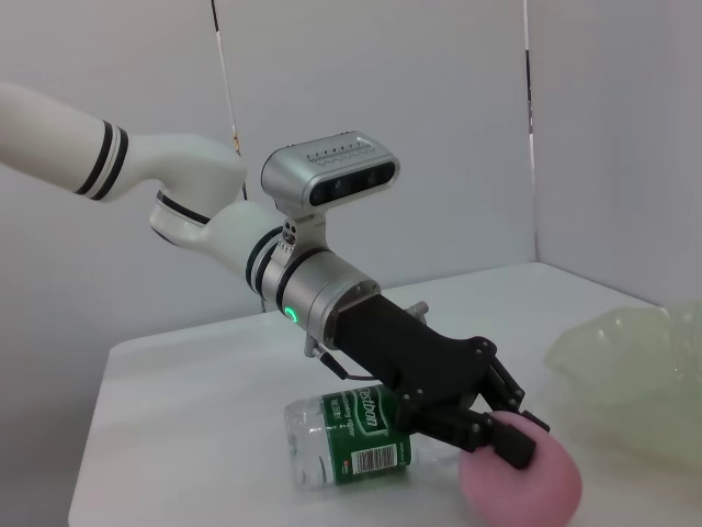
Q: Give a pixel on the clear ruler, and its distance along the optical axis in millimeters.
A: clear ruler not visible
